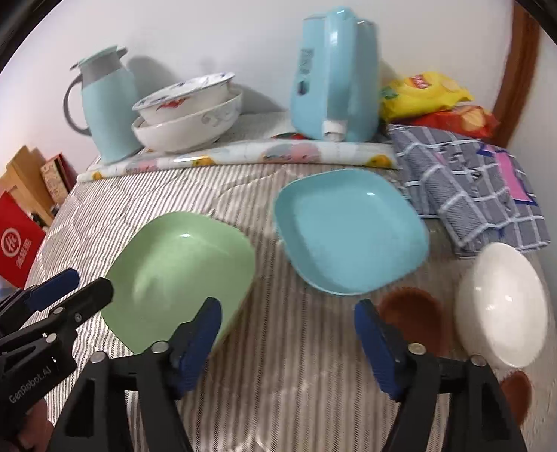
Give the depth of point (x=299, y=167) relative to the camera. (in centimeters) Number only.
30.7

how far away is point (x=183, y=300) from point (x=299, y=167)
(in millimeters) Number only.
222

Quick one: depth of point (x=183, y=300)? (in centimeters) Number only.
19.2

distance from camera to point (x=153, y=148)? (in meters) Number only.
0.310

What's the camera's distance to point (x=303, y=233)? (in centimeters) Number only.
23.2

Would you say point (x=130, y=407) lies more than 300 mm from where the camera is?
No

